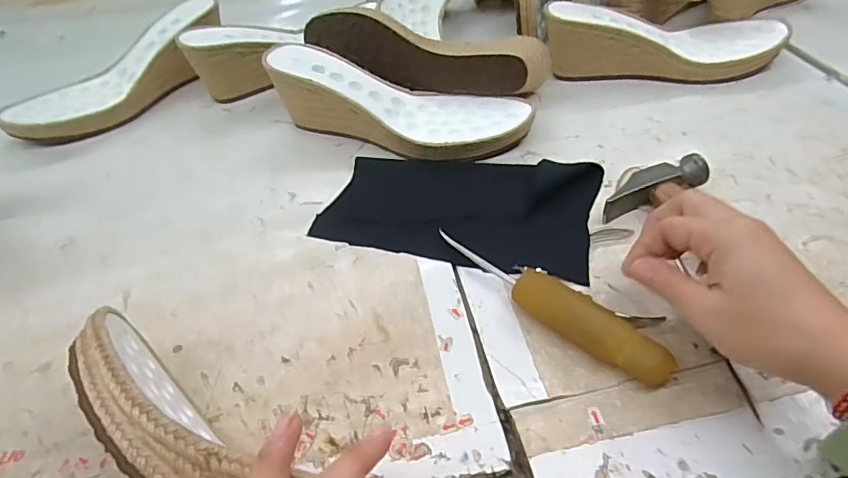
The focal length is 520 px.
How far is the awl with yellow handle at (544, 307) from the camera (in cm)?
34.8
